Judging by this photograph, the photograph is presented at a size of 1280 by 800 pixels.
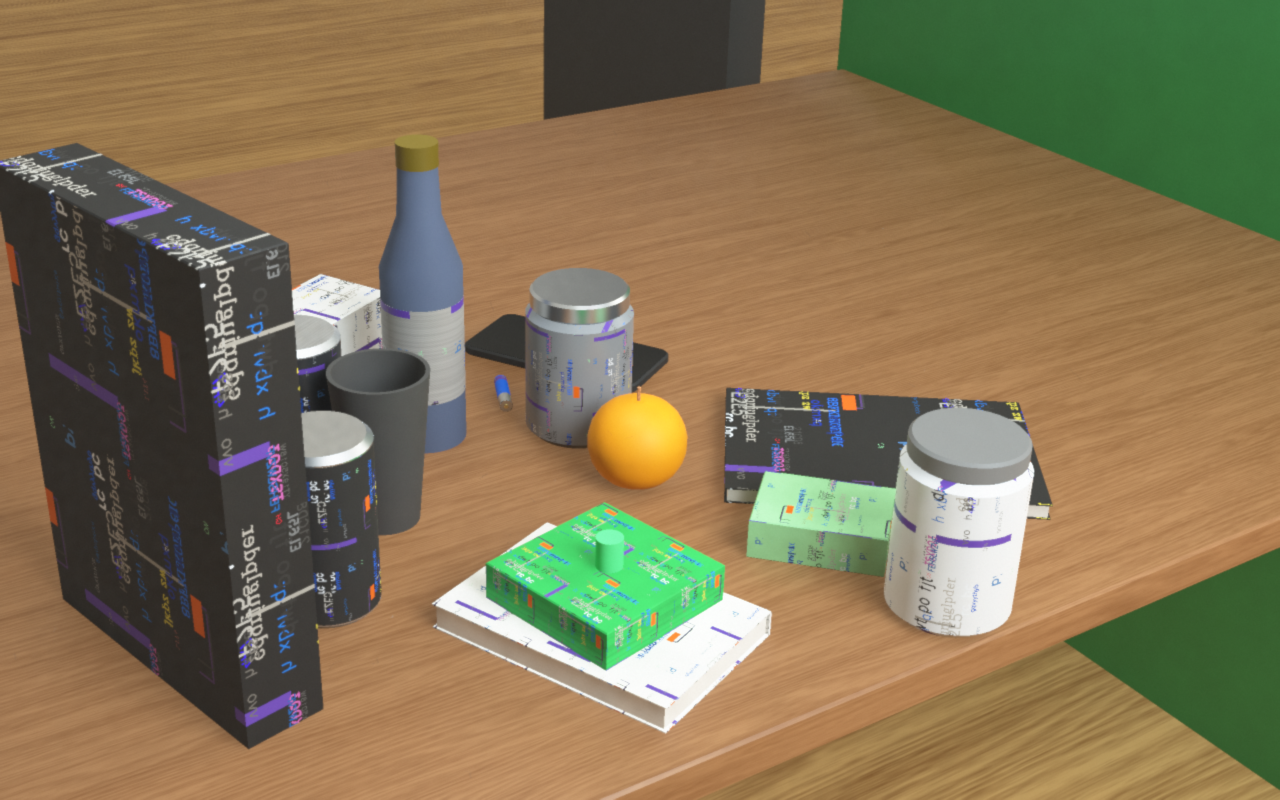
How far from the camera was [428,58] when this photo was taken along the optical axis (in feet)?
14.008

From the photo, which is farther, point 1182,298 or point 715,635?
point 1182,298

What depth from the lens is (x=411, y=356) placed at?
109.8 centimetres

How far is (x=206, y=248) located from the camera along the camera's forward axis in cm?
79.5

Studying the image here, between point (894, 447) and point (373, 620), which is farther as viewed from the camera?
point (894, 447)

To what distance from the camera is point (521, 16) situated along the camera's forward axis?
4.678m

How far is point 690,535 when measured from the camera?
1118mm

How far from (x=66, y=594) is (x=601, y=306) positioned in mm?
410

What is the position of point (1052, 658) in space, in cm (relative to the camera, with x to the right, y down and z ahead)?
(51.0, 31.9, 201.3)

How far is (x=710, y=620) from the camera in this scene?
3.277 feet

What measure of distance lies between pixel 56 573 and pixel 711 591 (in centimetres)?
42.5

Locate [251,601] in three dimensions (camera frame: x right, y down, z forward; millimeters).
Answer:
(-207, 108, 870)

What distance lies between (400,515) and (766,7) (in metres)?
3.992

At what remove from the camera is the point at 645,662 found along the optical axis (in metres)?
0.959

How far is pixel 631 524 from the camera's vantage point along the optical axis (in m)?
1.043

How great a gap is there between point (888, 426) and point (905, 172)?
622 millimetres

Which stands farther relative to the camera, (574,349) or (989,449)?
(574,349)
